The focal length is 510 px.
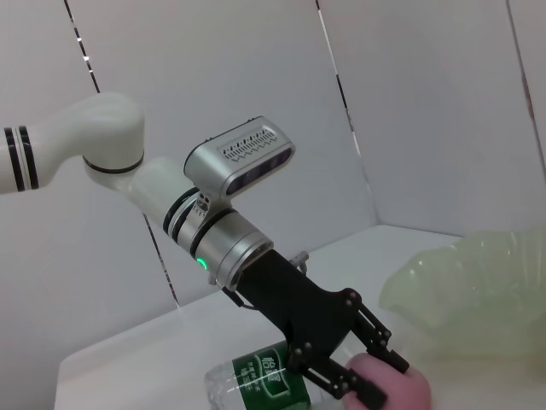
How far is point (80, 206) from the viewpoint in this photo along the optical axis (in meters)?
0.827

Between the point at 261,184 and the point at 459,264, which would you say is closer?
the point at 459,264

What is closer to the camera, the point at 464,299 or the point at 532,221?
the point at 464,299

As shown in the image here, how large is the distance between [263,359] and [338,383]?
8.2 cm

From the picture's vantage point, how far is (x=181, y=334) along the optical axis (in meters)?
0.745

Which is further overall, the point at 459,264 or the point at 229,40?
the point at 229,40

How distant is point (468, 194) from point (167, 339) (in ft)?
1.548

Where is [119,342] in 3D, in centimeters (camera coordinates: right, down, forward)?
(-24.2, 20.8, 79.4)

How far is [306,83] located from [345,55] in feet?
0.266

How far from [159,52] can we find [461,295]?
58.8 centimetres

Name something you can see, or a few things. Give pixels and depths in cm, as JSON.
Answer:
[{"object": "fruit plate", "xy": [479, 290], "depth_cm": 53.7}, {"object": "bottle", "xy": [264, 377], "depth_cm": 42.6}]

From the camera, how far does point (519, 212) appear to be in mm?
649

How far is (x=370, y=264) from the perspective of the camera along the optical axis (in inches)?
30.99

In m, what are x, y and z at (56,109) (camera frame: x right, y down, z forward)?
(-0.339, -0.147, 0.795)

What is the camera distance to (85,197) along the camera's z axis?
0.828m

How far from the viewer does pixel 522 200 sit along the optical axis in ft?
2.091

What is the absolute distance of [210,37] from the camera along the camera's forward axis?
0.852m

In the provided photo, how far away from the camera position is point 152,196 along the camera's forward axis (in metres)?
0.452
